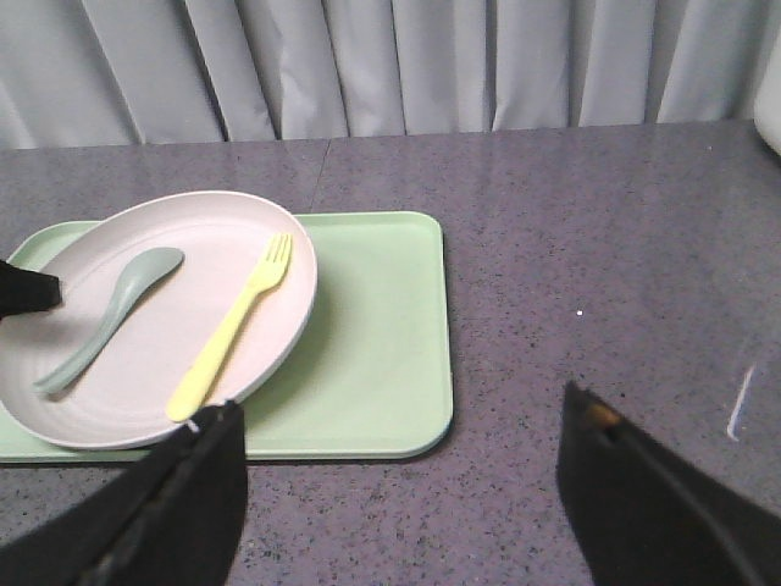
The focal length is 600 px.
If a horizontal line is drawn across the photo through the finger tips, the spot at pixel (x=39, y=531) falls below it.
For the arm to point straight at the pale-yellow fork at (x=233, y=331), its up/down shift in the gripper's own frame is 120 millimetres down.
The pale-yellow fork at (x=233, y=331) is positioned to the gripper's left.
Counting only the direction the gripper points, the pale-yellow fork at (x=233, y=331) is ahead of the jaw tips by 301 millimetres.
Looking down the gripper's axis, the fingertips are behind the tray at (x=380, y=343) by 286 millimetres.
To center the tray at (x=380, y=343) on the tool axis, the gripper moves 10 millimetres to the left and 122 millimetres down.
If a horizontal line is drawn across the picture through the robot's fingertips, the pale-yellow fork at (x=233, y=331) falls above it.
